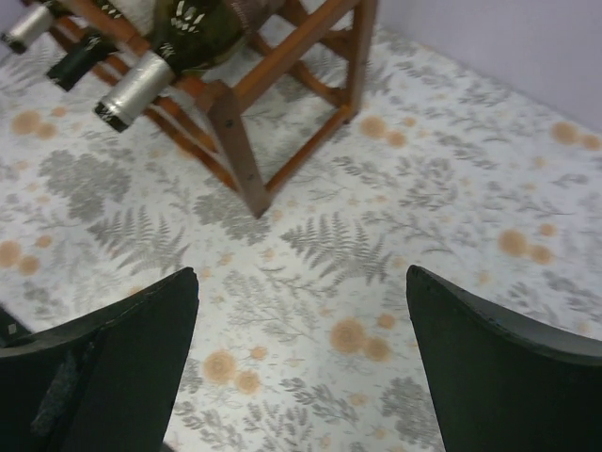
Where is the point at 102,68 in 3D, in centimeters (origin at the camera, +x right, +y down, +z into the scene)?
(-33.2, -26.6, 60.1)

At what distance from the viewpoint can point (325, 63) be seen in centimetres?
61.0

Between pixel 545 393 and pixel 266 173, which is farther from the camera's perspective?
pixel 266 173

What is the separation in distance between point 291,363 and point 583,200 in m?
0.477

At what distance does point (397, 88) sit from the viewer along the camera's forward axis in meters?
0.592

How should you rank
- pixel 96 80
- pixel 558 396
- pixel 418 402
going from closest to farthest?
1. pixel 558 396
2. pixel 418 402
3. pixel 96 80

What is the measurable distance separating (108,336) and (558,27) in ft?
1.990

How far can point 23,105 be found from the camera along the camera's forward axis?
60.7cm

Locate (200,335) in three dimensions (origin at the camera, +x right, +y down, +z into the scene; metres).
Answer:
(-0.139, 0.141, 0.492)

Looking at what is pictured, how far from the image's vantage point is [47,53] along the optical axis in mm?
637

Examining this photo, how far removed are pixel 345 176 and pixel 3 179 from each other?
53.2 cm

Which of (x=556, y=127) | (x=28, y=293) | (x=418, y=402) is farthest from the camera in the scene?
(x=556, y=127)

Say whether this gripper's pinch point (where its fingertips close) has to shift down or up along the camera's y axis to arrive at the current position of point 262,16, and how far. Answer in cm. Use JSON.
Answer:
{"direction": "up", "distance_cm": 20.2}

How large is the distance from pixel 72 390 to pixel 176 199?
1.665 feet

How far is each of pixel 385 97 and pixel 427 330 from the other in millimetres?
532

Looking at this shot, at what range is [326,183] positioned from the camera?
0.549 m

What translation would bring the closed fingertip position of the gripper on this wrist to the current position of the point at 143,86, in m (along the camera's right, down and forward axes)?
(-0.129, -0.136, 0.147)

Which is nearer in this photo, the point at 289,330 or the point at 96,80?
the point at 289,330

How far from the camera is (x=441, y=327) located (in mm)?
111

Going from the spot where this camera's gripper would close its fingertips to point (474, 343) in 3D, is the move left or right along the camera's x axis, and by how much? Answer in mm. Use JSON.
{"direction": "right", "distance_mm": 44}

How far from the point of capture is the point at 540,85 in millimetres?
550

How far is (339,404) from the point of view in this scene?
462mm

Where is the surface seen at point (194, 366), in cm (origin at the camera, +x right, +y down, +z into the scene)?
(-14.5, 17.9, 48.1)

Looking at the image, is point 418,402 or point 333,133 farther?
point 333,133

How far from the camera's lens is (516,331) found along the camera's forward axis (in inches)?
3.18

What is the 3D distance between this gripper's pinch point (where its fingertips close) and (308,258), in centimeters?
36.9

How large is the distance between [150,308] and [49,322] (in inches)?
20.34
